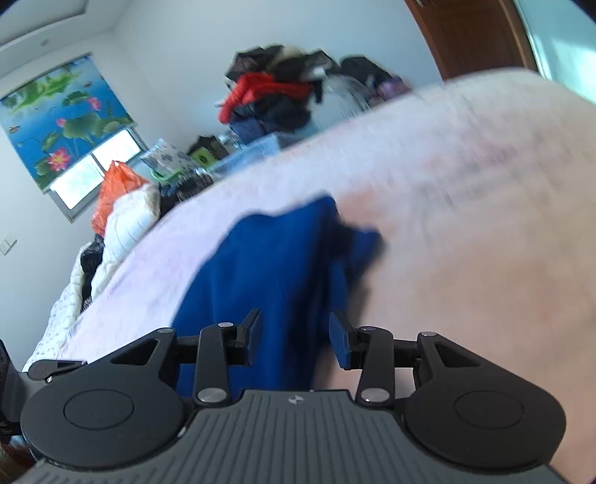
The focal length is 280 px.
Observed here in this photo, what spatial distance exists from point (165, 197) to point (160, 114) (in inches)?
90.99

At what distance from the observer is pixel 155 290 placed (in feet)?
1.605

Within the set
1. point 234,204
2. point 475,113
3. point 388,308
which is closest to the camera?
point 388,308

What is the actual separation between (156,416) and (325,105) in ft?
6.420

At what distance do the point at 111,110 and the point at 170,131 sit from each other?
764mm

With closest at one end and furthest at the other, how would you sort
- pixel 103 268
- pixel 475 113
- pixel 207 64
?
pixel 475 113 → pixel 103 268 → pixel 207 64

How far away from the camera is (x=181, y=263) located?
51.1 centimetres

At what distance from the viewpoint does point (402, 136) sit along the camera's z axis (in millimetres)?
405

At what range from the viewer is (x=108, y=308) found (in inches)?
23.35

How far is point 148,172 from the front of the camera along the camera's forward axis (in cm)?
239.6

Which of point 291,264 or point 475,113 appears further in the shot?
point 475,113

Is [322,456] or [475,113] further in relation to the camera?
[475,113]

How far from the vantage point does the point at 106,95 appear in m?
2.058

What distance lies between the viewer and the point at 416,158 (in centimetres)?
33.4

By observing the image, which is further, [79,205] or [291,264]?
[79,205]

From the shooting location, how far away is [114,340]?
0.432m

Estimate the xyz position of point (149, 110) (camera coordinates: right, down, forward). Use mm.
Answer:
(-1626, -1554, 2509)

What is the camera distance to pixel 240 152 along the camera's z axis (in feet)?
3.463

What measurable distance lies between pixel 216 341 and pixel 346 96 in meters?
1.919

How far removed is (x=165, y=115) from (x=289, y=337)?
3.318 m

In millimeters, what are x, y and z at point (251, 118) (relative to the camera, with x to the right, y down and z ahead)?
(-292, -869, 1684)

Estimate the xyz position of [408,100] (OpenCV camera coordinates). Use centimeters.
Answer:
(24.9, -33.5, 52.3)

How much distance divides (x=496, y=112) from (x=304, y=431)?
459 mm
